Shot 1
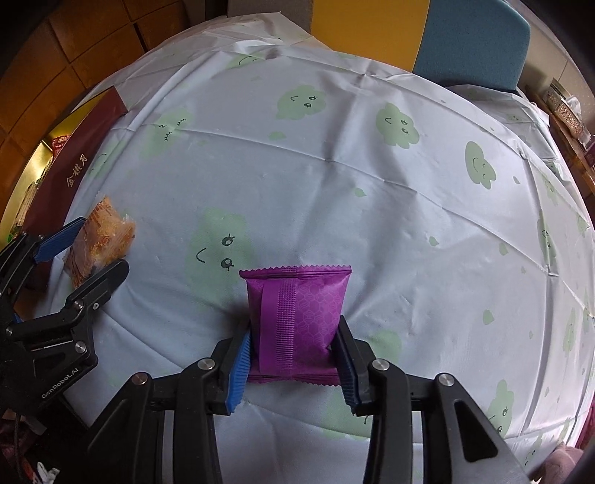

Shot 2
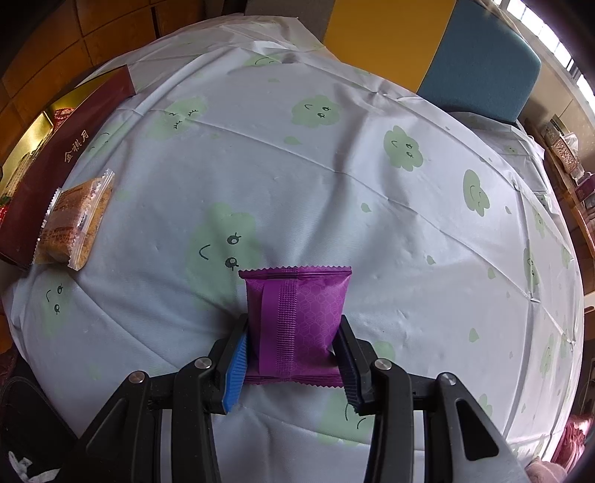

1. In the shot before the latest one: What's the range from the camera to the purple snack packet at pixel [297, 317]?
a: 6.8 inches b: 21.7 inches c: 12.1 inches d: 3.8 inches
d: 3.8 inches
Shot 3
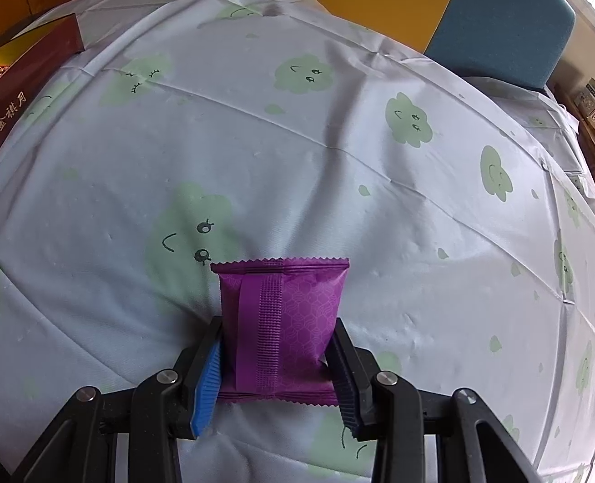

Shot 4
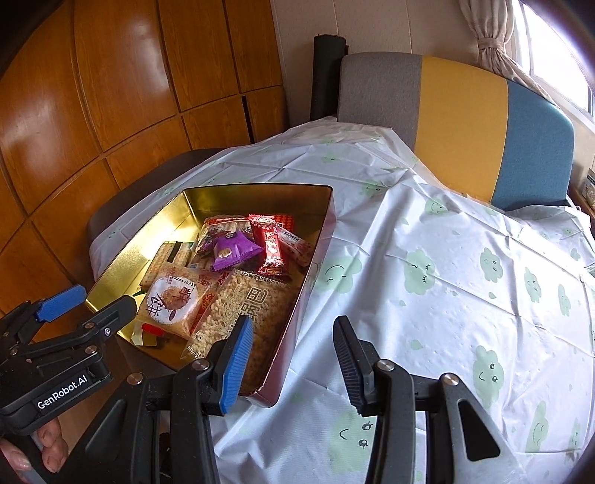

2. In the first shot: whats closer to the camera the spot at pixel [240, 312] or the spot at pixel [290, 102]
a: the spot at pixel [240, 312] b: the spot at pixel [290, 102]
a: the spot at pixel [240, 312]
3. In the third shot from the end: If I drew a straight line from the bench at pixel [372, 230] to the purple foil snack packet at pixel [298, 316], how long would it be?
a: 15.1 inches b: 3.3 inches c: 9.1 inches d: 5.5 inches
b: 3.3 inches
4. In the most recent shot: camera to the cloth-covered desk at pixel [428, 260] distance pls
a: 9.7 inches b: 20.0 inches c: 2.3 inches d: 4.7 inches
a: 9.7 inches
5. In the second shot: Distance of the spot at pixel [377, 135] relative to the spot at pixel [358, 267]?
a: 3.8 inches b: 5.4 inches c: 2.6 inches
b: 5.4 inches
